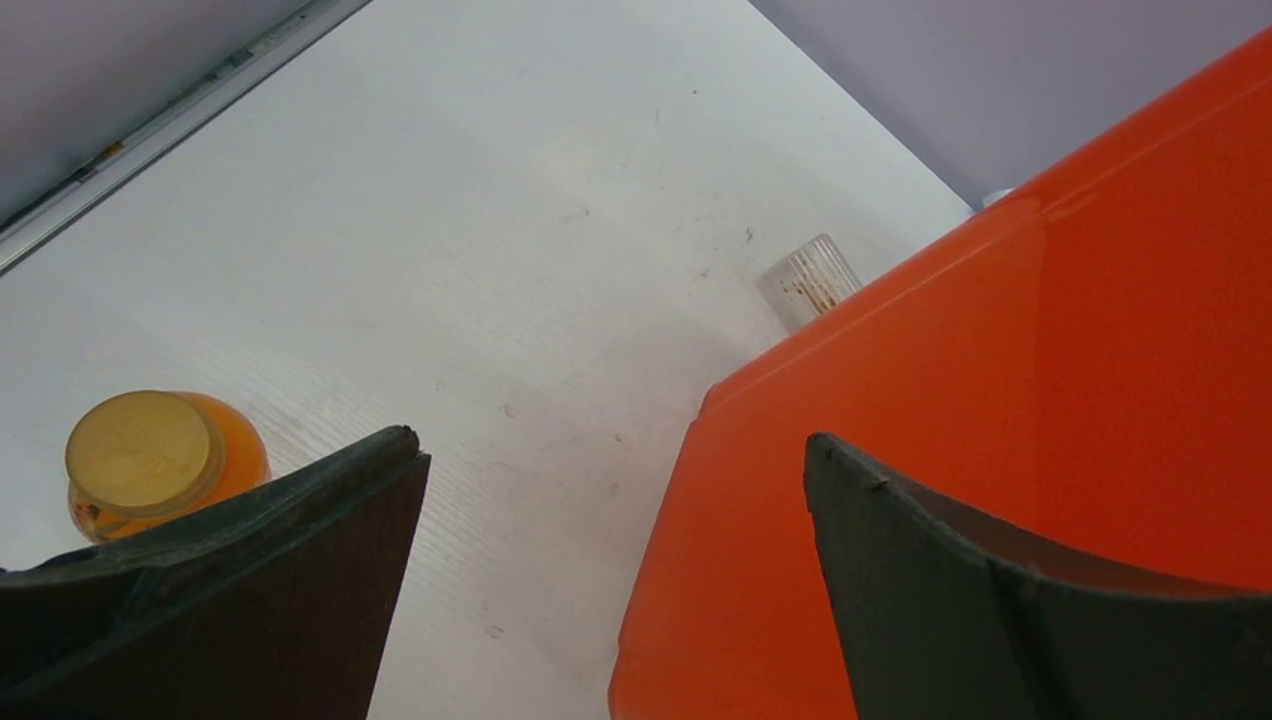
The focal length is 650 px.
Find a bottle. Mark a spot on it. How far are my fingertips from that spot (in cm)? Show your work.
Where the fingertips would meet: at (610, 442), depth ≈ 14.9 cm
Bottle: at (165, 450), depth ≈ 20.7 cm
Ahead = object depth − fingertip depth = 20.7 − 14.9 = 5.8 cm
Right of the fingertips ≈ -14.6 cm
Down from the fingertips ≈ 1.0 cm
Total distance = √(ahead² + right² + down²) = √(5.8² + (-14.6)² + 1.0²) = 15.7 cm
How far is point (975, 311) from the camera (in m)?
0.23
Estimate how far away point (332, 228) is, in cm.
37.2
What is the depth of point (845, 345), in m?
0.30
